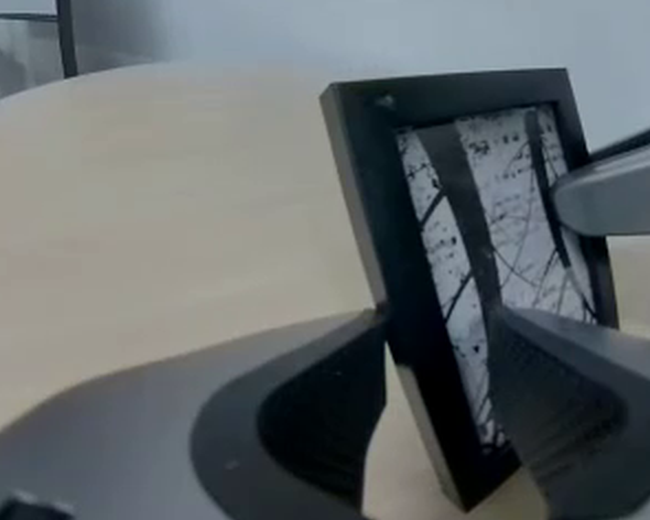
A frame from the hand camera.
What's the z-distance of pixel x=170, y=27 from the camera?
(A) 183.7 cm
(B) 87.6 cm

B

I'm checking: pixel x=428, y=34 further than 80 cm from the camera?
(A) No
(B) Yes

A

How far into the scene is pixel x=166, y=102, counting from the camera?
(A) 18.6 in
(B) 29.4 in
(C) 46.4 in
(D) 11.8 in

A

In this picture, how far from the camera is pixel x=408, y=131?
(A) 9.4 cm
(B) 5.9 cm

A

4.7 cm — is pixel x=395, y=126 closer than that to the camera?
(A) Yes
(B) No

B

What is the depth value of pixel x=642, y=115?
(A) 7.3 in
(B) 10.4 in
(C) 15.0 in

C

